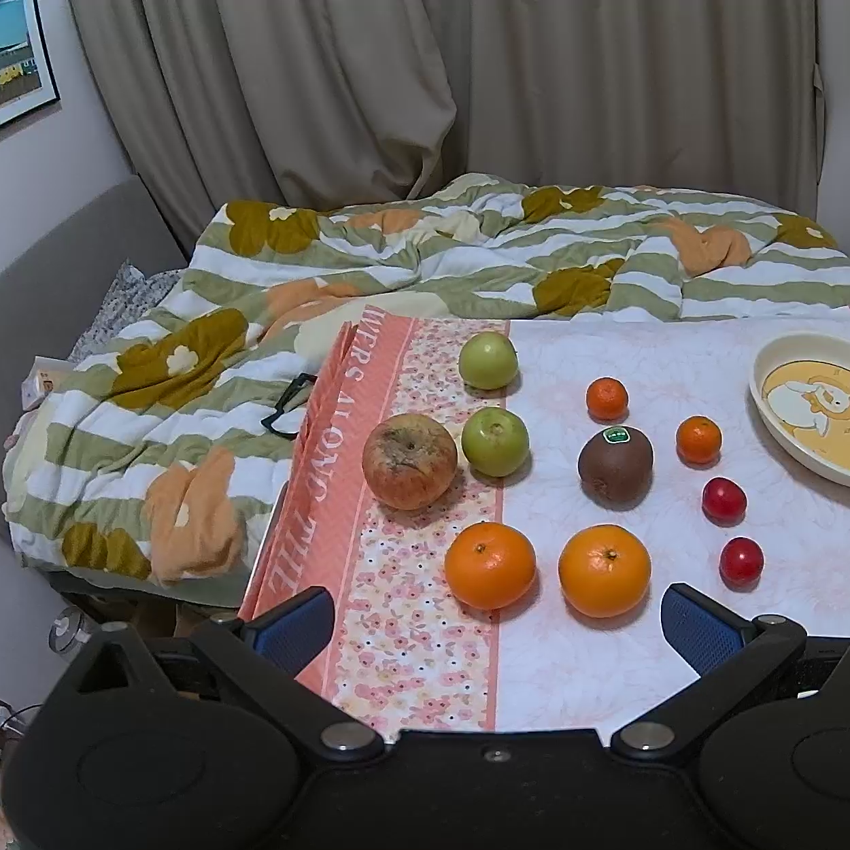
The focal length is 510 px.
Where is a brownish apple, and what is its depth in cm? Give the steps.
Pixel: (410, 455)
Edges: (367, 481), (452, 439)
Size in pixels = sqrt((452 - 367)^2 + (481 - 439)^2) = 95 px
True size ≈ 7.0 cm
Depth = focal length * true size / size in pixels = 510 * 7.0 / 95 = 37.6 cm
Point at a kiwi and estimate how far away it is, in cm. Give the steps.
Pixel: (617, 458)
Edges: (615, 426), (615, 503)
Size in pixels = 503 - 426 = 77 px
True size ≈ 5.7 cm
Depth = focal length * true size / size in pixels = 510 * 5.7 / 77 = 37.8 cm
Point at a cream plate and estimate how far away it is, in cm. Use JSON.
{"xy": [848, 415], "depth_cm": 40.0}
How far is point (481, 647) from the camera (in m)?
0.320
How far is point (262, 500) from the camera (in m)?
0.681
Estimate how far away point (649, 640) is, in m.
0.306
